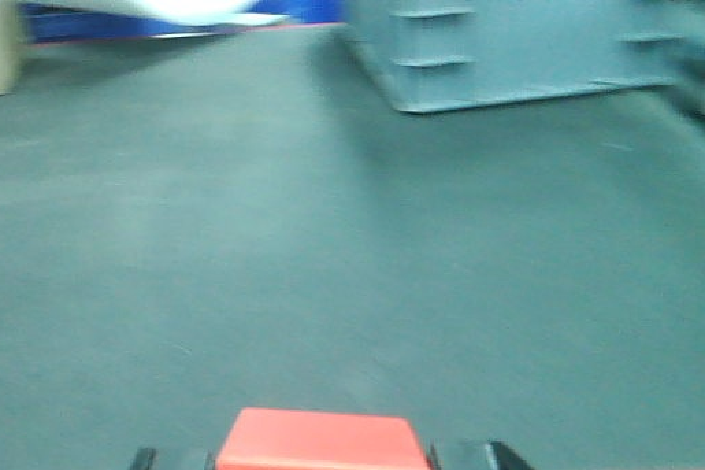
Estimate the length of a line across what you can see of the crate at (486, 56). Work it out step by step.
Real size ≈ 48.8 cm
Edges: (359, 56), (667, 56)
Apparent size = 667 − 359 = 308 px
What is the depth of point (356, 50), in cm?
125.8
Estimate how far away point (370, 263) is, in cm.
65.7
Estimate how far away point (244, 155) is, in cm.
89.7
